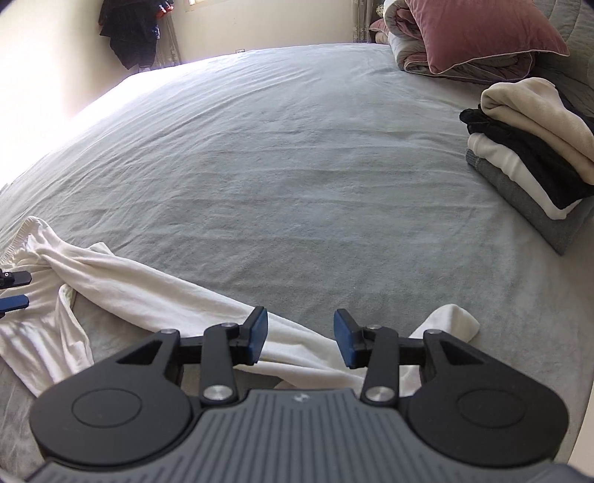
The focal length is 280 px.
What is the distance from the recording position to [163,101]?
67.9 cm

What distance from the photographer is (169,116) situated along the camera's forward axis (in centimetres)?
56.7

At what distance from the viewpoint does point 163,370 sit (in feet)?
0.201

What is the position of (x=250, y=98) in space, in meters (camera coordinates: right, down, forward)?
(-0.113, -0.340, 0.561)

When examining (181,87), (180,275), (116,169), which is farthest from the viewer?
(181,87)

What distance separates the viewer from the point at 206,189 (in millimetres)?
332

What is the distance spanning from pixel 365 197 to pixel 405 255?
3.47 inches

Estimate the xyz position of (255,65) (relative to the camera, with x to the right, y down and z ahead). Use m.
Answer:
(-0.159, -0.655, 0.832)

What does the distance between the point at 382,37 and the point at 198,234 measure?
187.4 cm

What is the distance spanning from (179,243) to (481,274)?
29.9 cm

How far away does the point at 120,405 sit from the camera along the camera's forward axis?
4.5cm

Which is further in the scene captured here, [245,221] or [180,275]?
[245,221]

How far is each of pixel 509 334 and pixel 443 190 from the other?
18.5 cm

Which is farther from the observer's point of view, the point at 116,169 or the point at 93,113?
the point at 93,113

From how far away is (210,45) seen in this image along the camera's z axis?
1.883 meters

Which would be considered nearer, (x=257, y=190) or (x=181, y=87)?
(x=257, y=190)

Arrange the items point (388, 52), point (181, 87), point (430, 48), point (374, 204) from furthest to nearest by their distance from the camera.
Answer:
point (388, 52) → point (181, 87) → point (430, 48) → point (374, 204)

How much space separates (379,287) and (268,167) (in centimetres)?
21.9

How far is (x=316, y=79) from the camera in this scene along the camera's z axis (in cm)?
63.0

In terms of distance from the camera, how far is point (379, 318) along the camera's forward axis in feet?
0.647

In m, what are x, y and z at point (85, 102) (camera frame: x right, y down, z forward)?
(-1.630, -1.105, 1.410)

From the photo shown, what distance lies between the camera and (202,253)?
0.857ft

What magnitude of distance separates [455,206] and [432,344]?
24.8 centimetres
